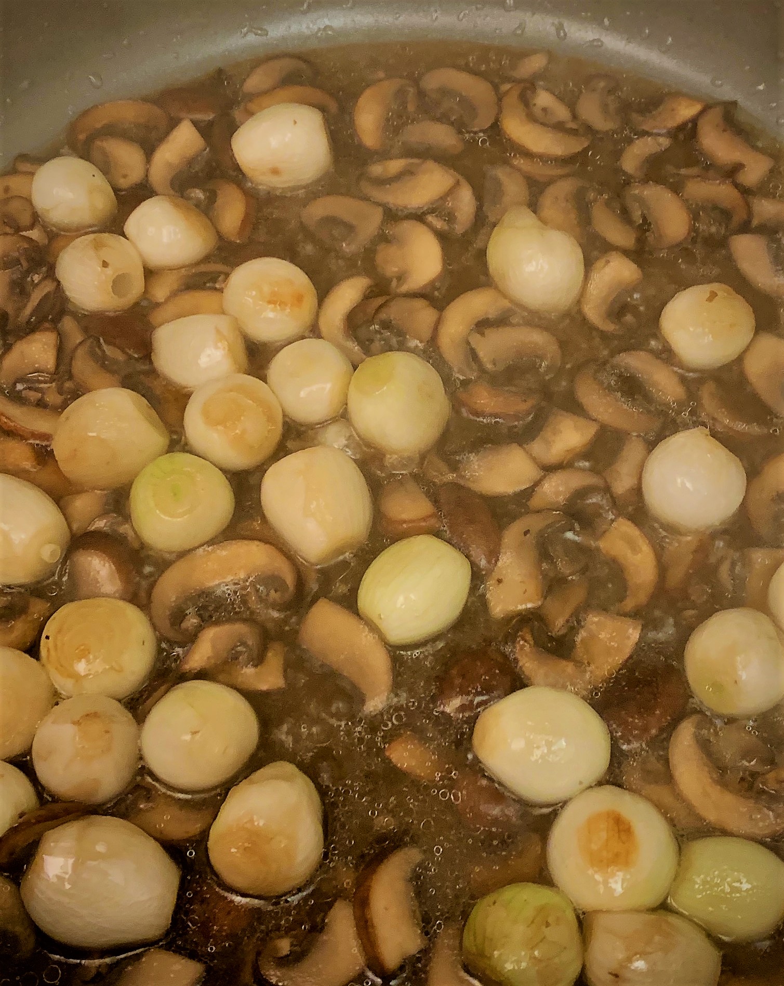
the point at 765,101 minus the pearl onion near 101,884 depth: 110 mm
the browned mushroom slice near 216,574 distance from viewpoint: 283 mm
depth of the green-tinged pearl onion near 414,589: 274 mm
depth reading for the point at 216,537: 292 mm
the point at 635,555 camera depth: 287 mm
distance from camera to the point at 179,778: 265 mm
